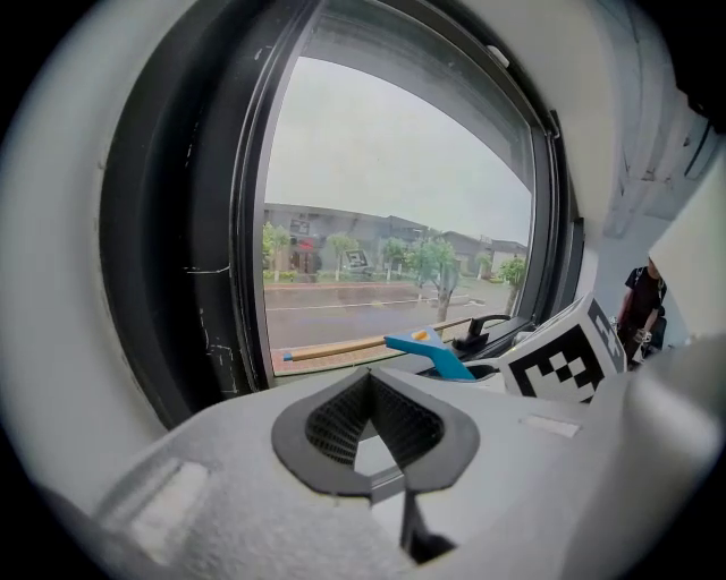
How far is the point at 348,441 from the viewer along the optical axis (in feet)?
0.257

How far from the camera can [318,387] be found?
8.0cm

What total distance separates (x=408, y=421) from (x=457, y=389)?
0.029 meters

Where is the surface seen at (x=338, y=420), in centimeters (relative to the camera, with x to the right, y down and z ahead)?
(-1.4, 6.8, 7.3)

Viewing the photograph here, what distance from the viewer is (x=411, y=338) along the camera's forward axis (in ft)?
0.719

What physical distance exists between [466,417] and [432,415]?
14 millimetres

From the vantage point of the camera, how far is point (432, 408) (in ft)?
0.198

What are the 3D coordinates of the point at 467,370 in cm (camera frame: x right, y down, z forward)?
(11.7, 9.7, 16.8)

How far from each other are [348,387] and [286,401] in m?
0.032

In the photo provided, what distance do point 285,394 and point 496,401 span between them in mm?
99

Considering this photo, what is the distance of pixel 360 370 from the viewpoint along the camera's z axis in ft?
0.322

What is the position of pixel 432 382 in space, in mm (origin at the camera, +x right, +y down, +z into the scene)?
(36, 52, 83)

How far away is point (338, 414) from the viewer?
0.073 metres

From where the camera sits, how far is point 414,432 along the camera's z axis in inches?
2.55

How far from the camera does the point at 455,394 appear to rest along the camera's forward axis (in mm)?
68

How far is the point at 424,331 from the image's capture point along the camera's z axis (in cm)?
23.6
